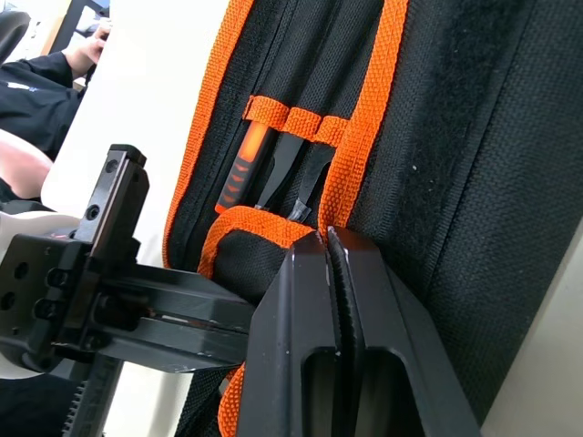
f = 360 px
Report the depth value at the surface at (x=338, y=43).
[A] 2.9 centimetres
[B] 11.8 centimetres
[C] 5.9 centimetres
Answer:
[B] 11.8 centimetres
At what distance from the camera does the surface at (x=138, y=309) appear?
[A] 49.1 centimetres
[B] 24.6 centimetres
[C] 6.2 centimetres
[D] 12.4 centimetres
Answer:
[D] 12.4 centimetres
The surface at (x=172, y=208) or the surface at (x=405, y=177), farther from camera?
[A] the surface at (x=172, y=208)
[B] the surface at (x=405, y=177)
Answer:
[A] the surface at (x=172, y=208)
